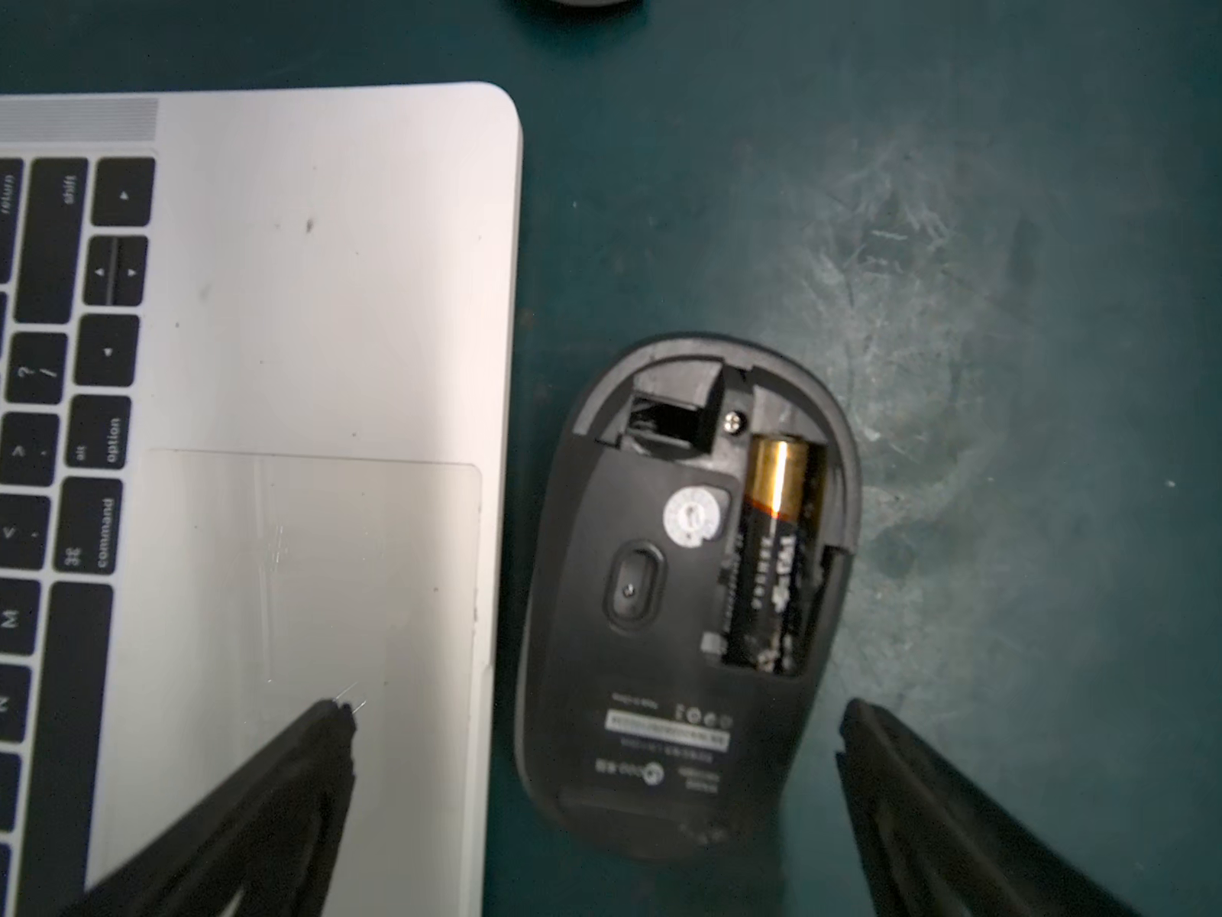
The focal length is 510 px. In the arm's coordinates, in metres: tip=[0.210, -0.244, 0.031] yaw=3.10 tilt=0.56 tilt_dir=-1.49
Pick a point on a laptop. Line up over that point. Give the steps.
Laptop: pixel (318, 319)
Where the gripper would land: (599, 735)
Gap right in the picture ≈ -0.069 m
Gap up in the picture ≈ 0.081 m
Picture right, in the arm's axes = (cos(yaw), sin(yaw)) = (cos(3.10), sin(3.10)) = (-0.999, 0.042)
Picture up, in the arm's axes = (-sin(yaw), cos(yaw)) = (-0.042, -0.999)
Move = gap right · picture right + gap up · picture up = -0.069 · (-0.999, 0.042) + 0.081 · (-0.042, -0.999) = (0.066, -0.084) m
Goal = tip + move = (0.210, -0.244) + (0.066, -0.084) = (0.276, -0.328) m
Distance to move = √(0.066² + (-0.084)²) = 0.107 m
Lined up before the move (within 0.02 m)? 0.107 ≥ 0.02, so no
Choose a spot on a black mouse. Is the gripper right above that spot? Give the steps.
Black mouse: pixel (692, 594)
Where the gripper would land: (599, 735)
Gap right in the picture ≈ 0.017 m
Gap up in the picture ≈ 0.025 m
Picture right, in the arm's axes = (cos(yaw), sin(yaw)) = (cos(3.10), sin(3.10)) = (-0.999, 0.042)
Picture up, in the arm's axes = (-sin(yaw), cos(yaw)) = (-0.042, -0.999)
Move = gap right · picture right + gap up · picture up = 0.017 · (-0.999, 0.042) + 0.025 · (-0.042, -0.999) = (-0.018, -0.024) m
Goal = tip + move = (0.210, -0.244) + (-0.018, -0.024) = (0.192, -0.268) m
Distance to move = √((-0.018)² + (-0.024)²) = 0.030 m
Lined up (within 0.02 m)? 0.030 ≥ 0.02, so no
